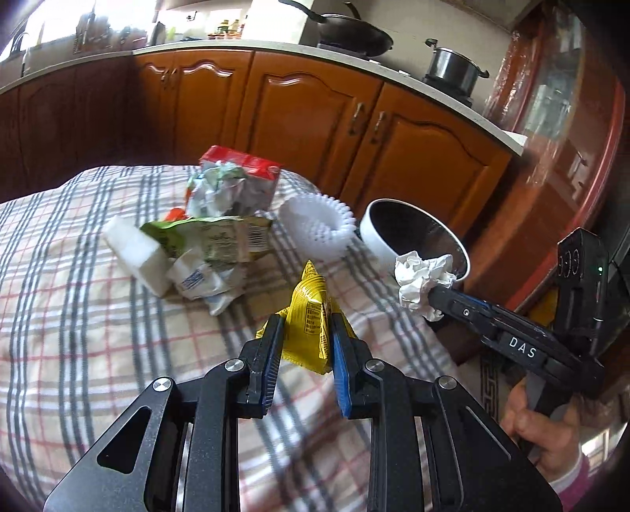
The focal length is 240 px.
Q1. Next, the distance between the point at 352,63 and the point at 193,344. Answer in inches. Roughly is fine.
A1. ~30 inches

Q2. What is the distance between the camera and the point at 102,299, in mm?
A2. I'd say 165 millimeters.

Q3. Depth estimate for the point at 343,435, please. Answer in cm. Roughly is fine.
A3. Its depth is about 15 centimeters.

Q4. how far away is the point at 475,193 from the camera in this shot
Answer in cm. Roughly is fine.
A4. That's 60 centimeters.

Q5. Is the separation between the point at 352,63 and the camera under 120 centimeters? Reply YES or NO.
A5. YES.

